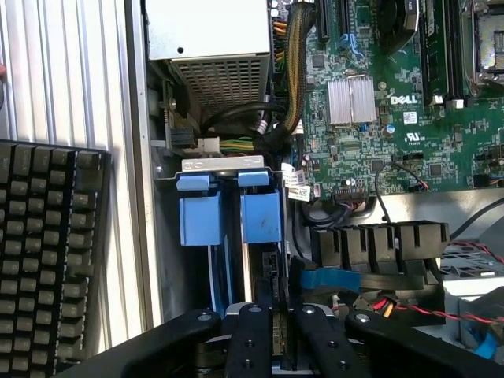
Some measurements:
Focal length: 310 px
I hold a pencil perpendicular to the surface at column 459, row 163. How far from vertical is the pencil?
2°
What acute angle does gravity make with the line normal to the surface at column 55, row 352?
7°
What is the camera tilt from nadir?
2°
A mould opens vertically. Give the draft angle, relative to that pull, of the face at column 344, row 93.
86°
